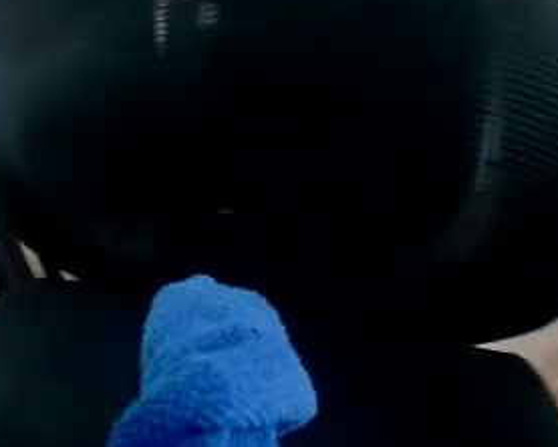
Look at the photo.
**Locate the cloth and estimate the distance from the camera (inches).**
(208, 437), 2.1 in

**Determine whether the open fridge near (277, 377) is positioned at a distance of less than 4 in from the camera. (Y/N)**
No open fridge in view

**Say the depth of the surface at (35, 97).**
Approximately 7.1 in

